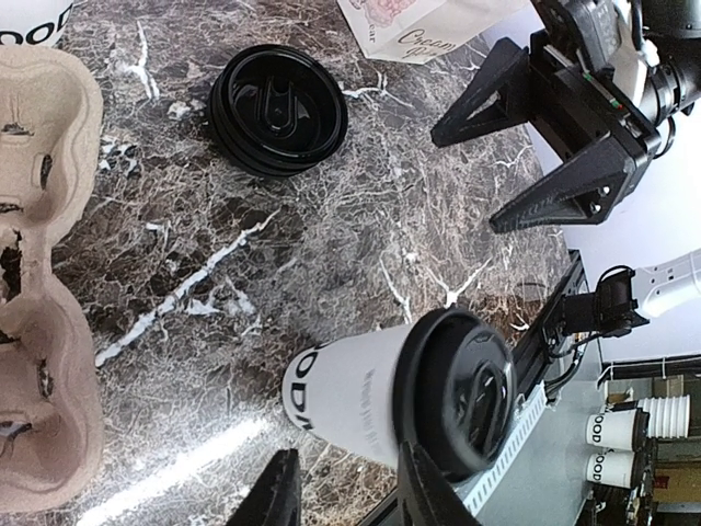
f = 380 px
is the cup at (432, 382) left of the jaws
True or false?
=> false
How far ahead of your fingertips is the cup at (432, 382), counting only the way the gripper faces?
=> 5.0 centimetres
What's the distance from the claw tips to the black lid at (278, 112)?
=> 21.3 centimetres
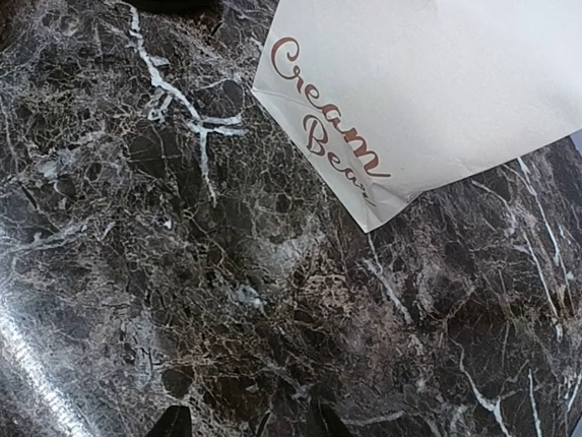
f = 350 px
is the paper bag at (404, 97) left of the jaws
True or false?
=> false
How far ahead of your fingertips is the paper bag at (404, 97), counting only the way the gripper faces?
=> 5.5 centimetres
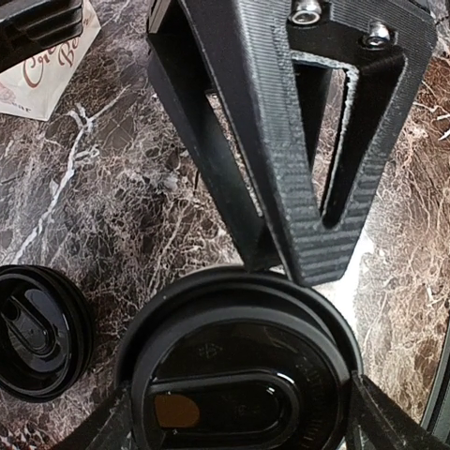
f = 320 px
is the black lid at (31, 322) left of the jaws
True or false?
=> true
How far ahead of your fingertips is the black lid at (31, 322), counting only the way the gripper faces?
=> 7.1 centimetres
